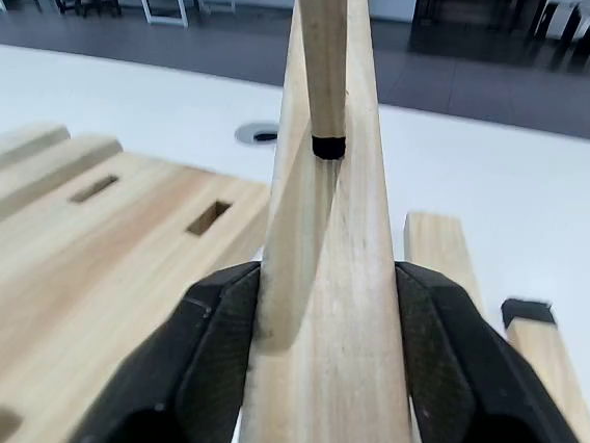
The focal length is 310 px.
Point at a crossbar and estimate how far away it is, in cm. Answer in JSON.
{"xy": [323, 54], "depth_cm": 8.8}
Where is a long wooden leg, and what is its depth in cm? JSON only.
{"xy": [343, 241], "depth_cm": 10.3}
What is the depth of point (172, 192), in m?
0.213
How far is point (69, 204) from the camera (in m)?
0.201
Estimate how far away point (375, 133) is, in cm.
13.0
